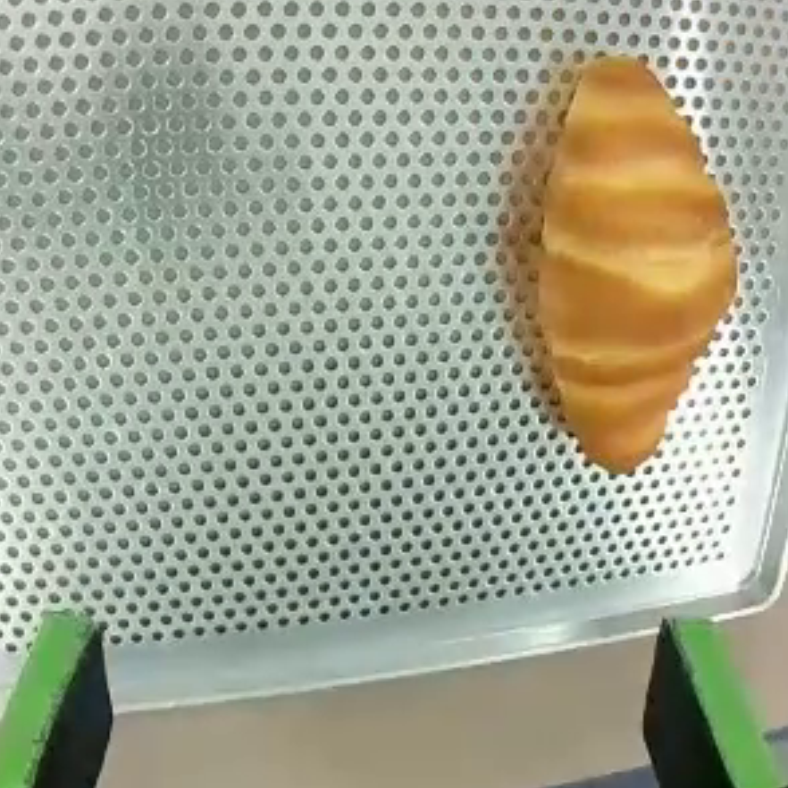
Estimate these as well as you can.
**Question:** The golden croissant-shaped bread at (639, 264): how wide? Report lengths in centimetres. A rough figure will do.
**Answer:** That'd be about 6 centimetres.

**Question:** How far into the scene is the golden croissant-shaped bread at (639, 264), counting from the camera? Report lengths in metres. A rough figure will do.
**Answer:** The camera is 0.29 metres from the golden croissant-shaped bread at (639, 264).

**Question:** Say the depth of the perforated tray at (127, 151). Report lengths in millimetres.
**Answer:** Close to 292 millimetres.

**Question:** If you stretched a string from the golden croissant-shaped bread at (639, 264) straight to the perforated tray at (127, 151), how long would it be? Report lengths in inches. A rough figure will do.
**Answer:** Estimated: 6 inches.

